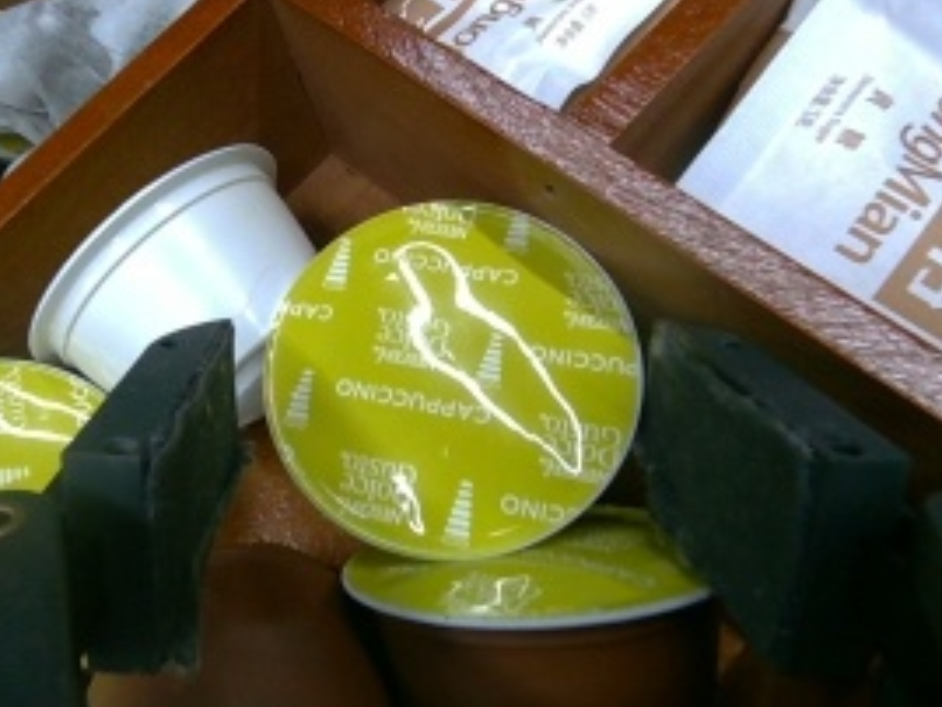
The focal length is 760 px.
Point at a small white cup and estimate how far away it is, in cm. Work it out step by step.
Pixel: (197, 257)
Edge pixels: (93, 238), (279, 298)
Size in pixels = √((279 − 93)² + (298 − 238)²) = 195 px
True size ≈ 2.9 cm
Depth = focal length × true size ÷ size in pixels = 760 × 2.9 ÷ 195 = 11.3 cm
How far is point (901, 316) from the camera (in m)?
0.098
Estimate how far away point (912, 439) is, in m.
0.087
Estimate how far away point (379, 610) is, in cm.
9.3
